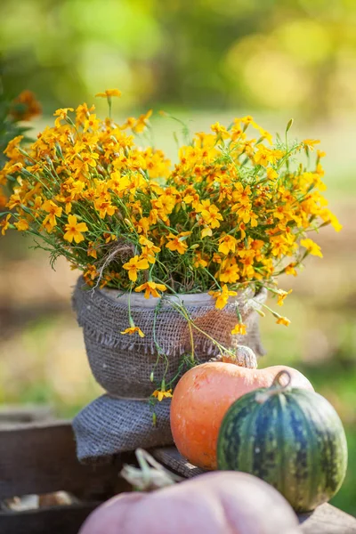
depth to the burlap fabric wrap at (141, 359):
1.58 meters
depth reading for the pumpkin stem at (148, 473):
1.21 meters
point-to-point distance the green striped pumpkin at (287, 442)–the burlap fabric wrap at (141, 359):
0.34 meters
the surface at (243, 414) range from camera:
1.32 meters
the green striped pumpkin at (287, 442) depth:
1.30 meters
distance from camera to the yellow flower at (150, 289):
1.46 meters
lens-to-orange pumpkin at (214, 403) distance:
1.44 meters
